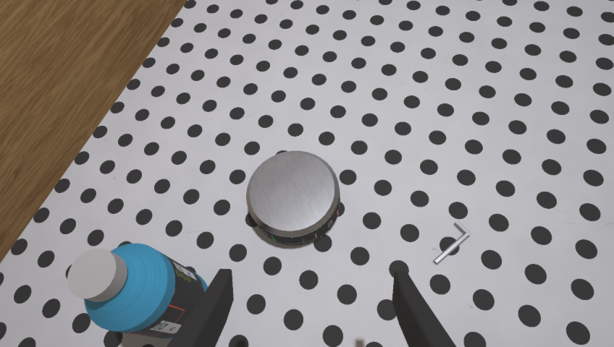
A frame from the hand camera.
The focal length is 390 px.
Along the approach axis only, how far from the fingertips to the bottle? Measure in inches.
Along where the gripper points, the separation between its tips and the bottle is 1.9 inches.
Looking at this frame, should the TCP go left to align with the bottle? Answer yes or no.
Yes.
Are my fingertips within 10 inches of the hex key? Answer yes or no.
Yes.
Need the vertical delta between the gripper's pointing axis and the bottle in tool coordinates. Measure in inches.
Aligning the fingers with the bottle, as seen in the wrist camera, takes a vertical move of 1.5 inches down.
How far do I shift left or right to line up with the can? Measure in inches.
Centering the tool tip on the can calls for a sideways translation of 0.7 inches to the left.
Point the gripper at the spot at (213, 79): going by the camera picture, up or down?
In this camera frame, the fingers aim at the spot at (213, 79) once they move up.
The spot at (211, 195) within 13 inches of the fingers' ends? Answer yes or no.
Yes.
